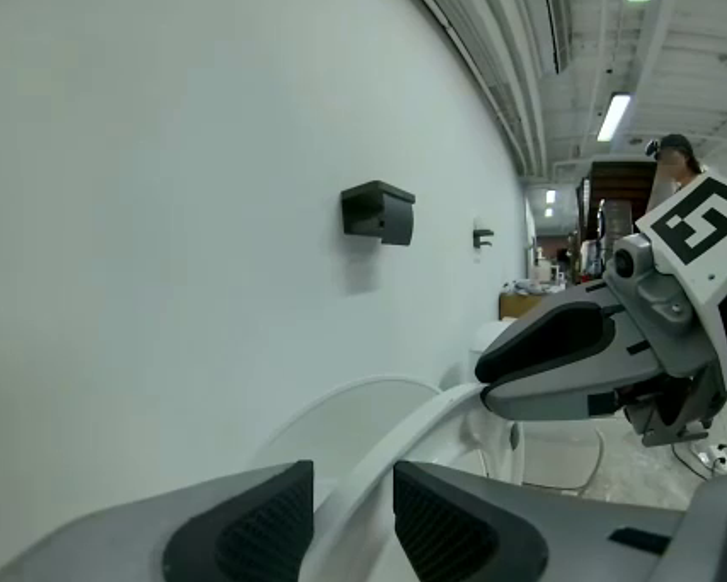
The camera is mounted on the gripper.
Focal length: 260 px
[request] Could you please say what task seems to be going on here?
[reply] Two grippers seem to be handling the rim of a white toilet seat or lid, perhaps to lift or lower it.
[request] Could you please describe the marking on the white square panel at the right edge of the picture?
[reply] It has a blocky black-and-white pattern, like a fiducial marker.
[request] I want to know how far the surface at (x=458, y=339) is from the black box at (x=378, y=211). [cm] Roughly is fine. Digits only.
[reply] 94
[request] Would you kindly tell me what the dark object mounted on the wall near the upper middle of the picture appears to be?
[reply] It appears to be a black wall-mounted holder with a covered top, much like a toilet paper holder.
